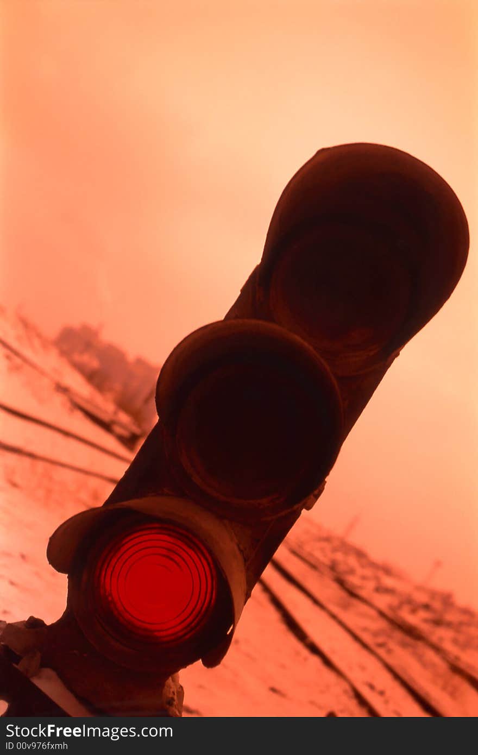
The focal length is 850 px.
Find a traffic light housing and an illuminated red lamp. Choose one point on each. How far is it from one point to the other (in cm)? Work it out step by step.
Traffic light housing: pixel (263, 408), depth ≈ 114.4 cm
Illuminated red lamp: pixel (149, 594), depth ≈ 115.1 cm
Gap across the image ≈ 29.4 cm
Depth gap = 115.1 - 114.4 = 0.7 cm
Distance = √(gap across the image² + depth gap²) = √(29.4² + 0.7²) = 29.4 cm
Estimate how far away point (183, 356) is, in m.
1.147
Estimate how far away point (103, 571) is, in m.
1.155
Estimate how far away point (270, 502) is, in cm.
117.3
